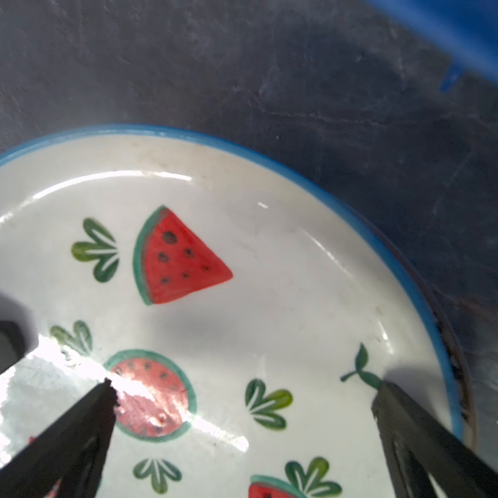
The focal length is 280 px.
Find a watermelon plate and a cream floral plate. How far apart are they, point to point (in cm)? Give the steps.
Watermelon plate: pixel (155, 393), depth ≈ 10.9 cm
Cream floral plate: pixel (180, 272), depth ≈ 9.7 cm
Gap across the image ≈ 4.7 cm
Depth gap = 10.9 − 9.7 = 1.2 cm
Straight-line distance = √(gap across the image² + depth gap²) = √(4.7² + 1.2²) = 4.9 cm
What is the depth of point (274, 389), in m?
0.10
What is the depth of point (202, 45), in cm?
13.0
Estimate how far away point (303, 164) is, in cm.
12.1
